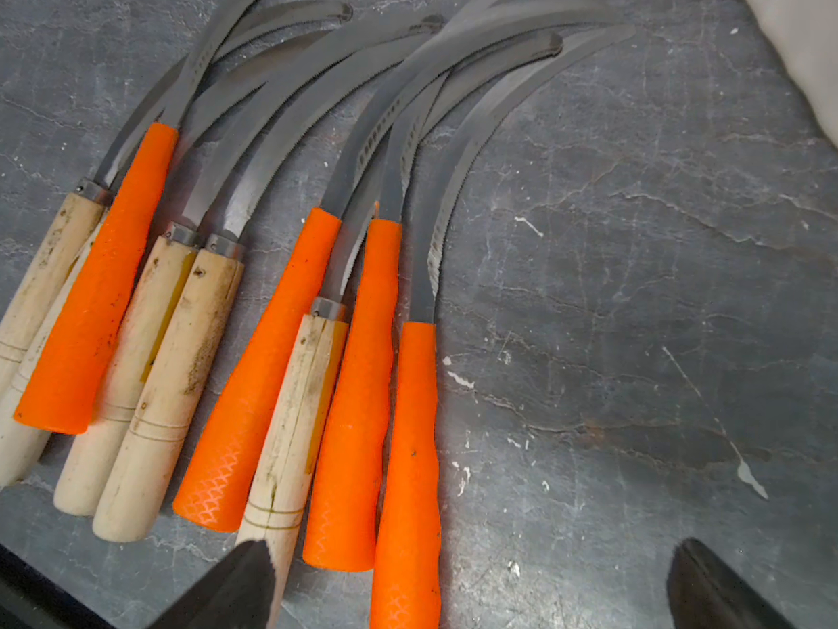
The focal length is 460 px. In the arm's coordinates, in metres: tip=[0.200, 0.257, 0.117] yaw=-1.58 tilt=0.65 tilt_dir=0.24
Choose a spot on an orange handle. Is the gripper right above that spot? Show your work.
Orange handle: pixel (222, 471)
Where the gripper would land: (521, 472)
Gap right in the image ≈ -0.133 m
Gap up in the image ≈ -0.001 m
Image right, in the arm's axes = (cos(yaw), sin(yaw)) = (cos(-1.58), sin(-1.58)) = (-0.009, -1.000)
Image up, in the arm's axes = (-sin(yaw), cos(yaw)) = (1.000, -0.009)
Move = gap right · image right + gap up · image up = -0.133 · (-0.009, -1.000) + (-0.001) · (1.000, -0.009) = (0.000, 0.133) m
Goal = tip + move = (0.200, 0.257) + (0.000, 0.133) = (0.200, 0.390) m
Distance to move = √(0.000² + 0.133²) = 0.133 m
Lined up (within 0.02 m)? 0.133 ≥ 0.02, so no
